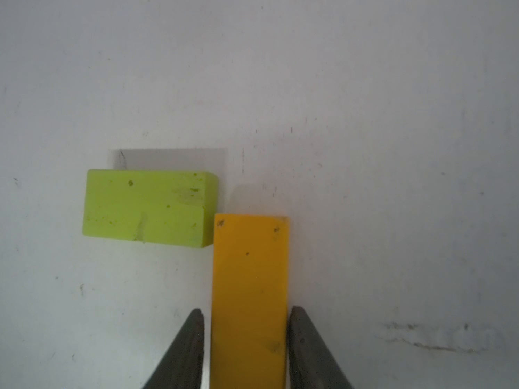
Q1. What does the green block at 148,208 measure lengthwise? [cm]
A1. It's about 5.8 centimetres long.

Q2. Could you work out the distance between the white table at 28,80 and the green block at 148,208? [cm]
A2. ~11.5 centimetres

